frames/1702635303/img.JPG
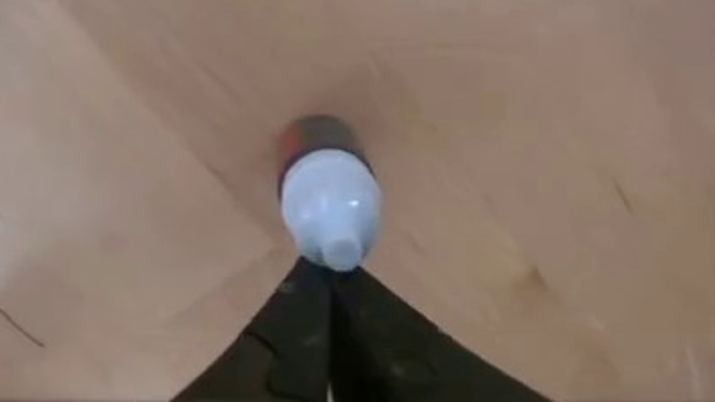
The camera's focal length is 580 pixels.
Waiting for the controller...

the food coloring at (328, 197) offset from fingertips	Left: 3 millimeters, then up: 19 millimeters, then back: 4 millimeters
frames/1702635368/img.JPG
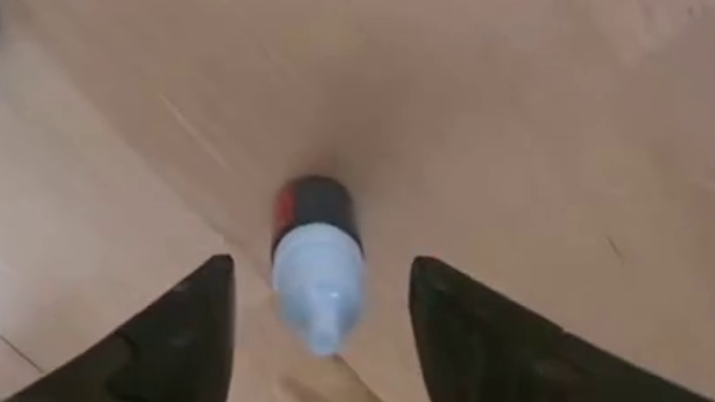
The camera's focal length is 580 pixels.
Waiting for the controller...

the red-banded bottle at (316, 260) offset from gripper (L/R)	Left: 4 millimeters
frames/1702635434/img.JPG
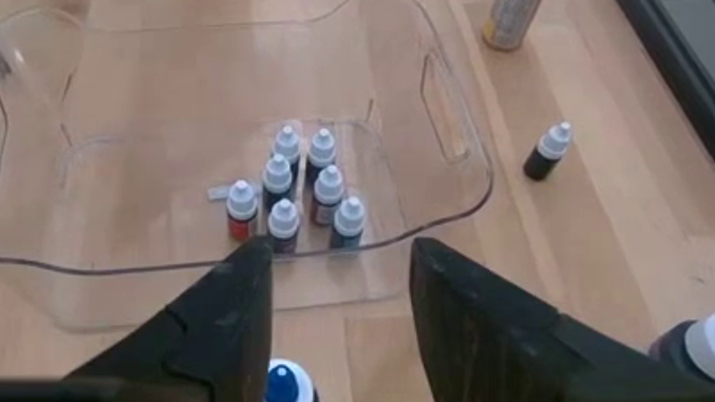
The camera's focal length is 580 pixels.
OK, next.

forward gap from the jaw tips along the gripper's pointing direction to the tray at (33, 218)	242 millimeters
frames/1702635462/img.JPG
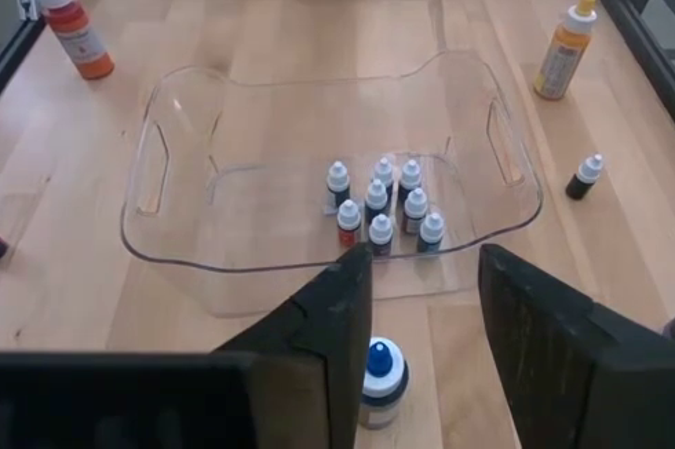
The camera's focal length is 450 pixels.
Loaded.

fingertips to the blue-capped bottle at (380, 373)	141 millimeters
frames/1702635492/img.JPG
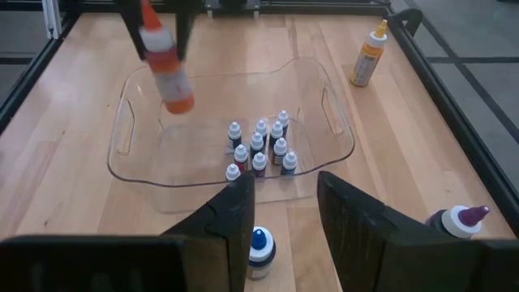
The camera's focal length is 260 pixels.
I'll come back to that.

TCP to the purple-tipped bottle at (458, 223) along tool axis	114 millimeters
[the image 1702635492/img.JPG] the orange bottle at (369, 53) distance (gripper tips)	412 millimeters
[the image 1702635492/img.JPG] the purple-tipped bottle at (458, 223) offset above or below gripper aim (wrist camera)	Down: 102 millimeters
